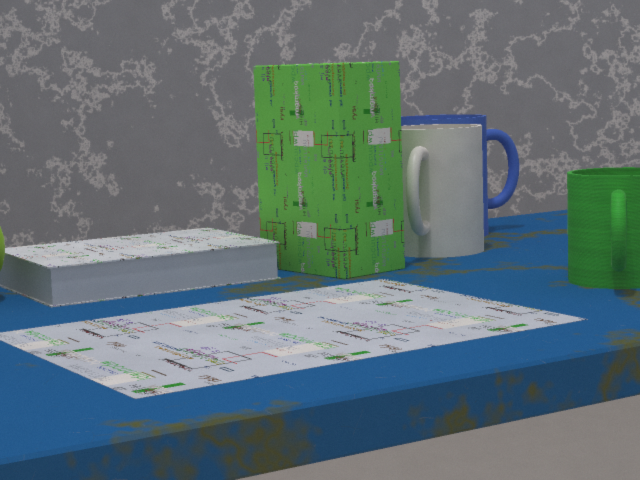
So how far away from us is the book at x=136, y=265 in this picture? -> 96.6 centimetres.
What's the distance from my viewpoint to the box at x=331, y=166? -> 100.7 centimetres.
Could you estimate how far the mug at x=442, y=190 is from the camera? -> 109.6 centimetres.
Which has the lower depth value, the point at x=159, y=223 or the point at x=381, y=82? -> The point at x=381, y=82.
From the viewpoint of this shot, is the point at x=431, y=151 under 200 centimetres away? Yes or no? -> Yes.
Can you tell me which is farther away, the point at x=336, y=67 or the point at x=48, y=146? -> The point at x=48, y=146.
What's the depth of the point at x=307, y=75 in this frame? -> 101.6 centimetres.
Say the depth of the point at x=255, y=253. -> 101.3 centimetres.
